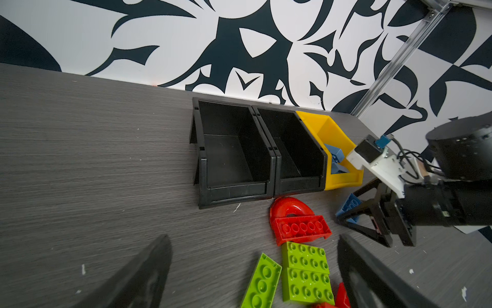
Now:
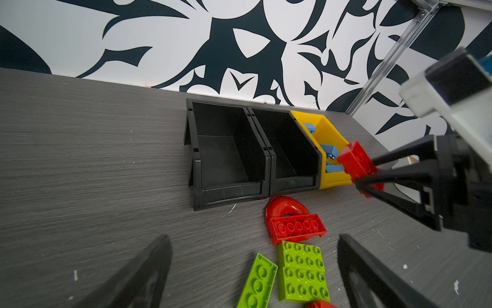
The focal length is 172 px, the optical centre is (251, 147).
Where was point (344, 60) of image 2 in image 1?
[350, 61]
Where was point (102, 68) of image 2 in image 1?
[110, 66]
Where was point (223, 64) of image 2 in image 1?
[229, 63]
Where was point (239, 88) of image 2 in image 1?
[244, 88]
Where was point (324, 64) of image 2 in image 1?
[330, 64]
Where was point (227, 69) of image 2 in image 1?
[233, 69]
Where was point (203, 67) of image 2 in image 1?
[209, 66]
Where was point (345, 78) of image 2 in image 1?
[351, 78]
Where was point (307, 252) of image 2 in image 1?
[311, 254]
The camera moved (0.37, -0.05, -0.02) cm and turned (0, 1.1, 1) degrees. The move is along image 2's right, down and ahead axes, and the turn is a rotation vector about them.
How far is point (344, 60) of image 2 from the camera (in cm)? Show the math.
In image 1: (350, 61)
Lens distortion: small, but non-square pixels can throw off triangulation
Depth by eye ≈ 64.1 cm
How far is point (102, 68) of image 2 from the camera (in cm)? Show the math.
In image 1: (110, 66)
Lens distortion: small, but non-square pixels can throw off triangulation
Depth by eye ≈ 41.2 cm
